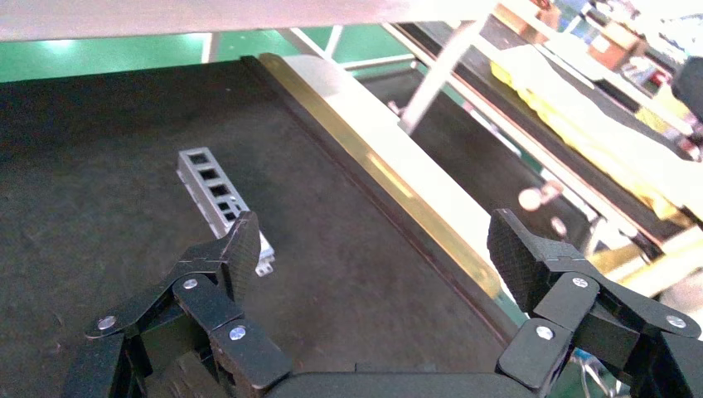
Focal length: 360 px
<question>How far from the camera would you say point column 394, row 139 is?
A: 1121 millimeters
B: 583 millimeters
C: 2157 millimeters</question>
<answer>B</answer>
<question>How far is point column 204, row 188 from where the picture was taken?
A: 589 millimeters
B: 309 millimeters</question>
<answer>B</answer>
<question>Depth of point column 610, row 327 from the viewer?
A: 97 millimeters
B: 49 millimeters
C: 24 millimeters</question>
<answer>A</answer>
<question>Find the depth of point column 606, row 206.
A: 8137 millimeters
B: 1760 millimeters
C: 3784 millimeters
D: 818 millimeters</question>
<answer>D</answer>
